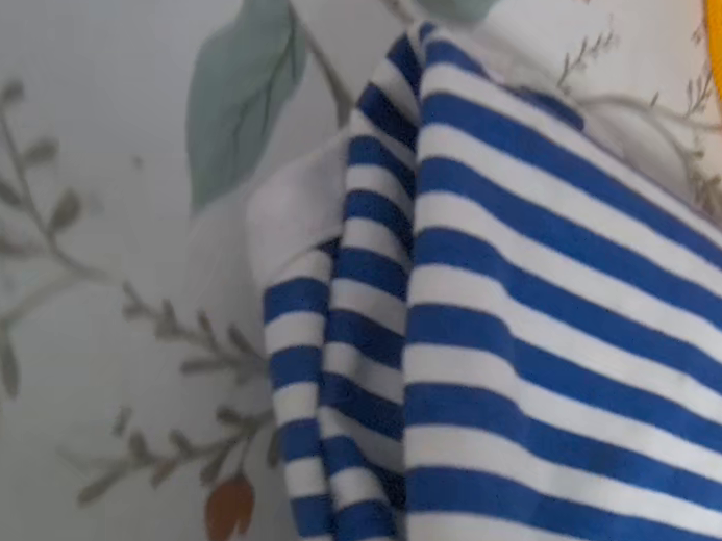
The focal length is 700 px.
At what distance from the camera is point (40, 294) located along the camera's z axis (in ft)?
0.322

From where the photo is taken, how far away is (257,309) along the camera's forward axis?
0.370 ft

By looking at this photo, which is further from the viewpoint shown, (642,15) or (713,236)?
(642,15)

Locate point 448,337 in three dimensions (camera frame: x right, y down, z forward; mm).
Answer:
(11, 8, 89)

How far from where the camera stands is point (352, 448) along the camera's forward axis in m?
0.093

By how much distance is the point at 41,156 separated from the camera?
0.100m

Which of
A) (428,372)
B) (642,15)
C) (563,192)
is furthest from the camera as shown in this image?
(642,15)

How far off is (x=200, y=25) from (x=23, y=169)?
0.033 meters

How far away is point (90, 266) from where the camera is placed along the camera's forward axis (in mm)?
101

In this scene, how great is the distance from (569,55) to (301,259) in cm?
8.3

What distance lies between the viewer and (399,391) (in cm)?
9.7

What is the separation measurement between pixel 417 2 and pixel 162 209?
6.0 cm

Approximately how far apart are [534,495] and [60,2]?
0.091 m

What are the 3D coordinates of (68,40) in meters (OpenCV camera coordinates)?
(-0.038, -0.028, 0.103)

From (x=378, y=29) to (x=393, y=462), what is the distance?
73 mm

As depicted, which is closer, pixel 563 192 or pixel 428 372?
pixel 428 372

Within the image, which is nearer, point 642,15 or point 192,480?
point 192,480

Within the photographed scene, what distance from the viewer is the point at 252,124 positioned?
0.378ft

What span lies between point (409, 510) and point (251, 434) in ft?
0.122

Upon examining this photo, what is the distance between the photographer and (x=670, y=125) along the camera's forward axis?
0.170 metres

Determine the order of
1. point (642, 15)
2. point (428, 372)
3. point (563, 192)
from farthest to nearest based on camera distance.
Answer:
point (642, 15) → point (563, 192) → point (428, 372)

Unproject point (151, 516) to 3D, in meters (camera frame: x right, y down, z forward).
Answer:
(-0.030, 0.034, 0.102)

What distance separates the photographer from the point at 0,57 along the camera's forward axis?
0.099 m
